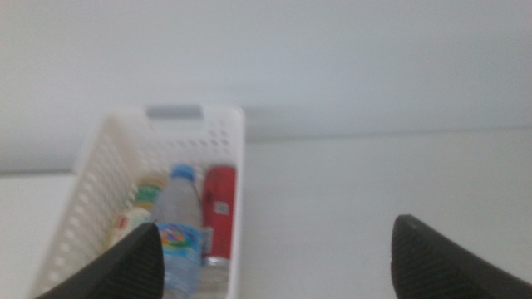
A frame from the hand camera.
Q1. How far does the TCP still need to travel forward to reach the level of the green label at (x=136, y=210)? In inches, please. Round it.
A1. 14 inches

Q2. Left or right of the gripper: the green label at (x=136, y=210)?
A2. left

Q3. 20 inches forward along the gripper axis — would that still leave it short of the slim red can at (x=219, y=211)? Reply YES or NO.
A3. NO

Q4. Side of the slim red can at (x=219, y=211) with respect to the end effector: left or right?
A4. left

